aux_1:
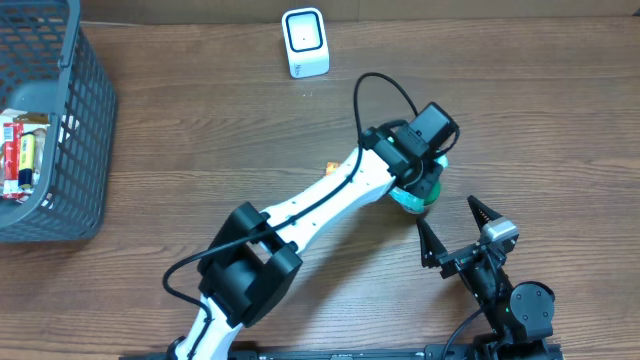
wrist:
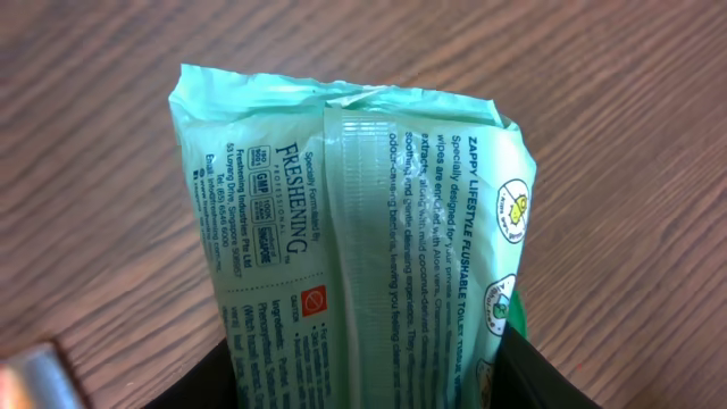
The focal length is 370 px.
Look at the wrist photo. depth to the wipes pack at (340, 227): 6.4 centimeters
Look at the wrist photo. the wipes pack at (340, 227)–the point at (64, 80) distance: 17.3 centimeters
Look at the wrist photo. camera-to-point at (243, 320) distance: 6.3 centimeters
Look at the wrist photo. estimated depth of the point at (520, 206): 6.6 centimeters
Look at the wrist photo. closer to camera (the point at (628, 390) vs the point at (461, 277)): the point at (461, 277)
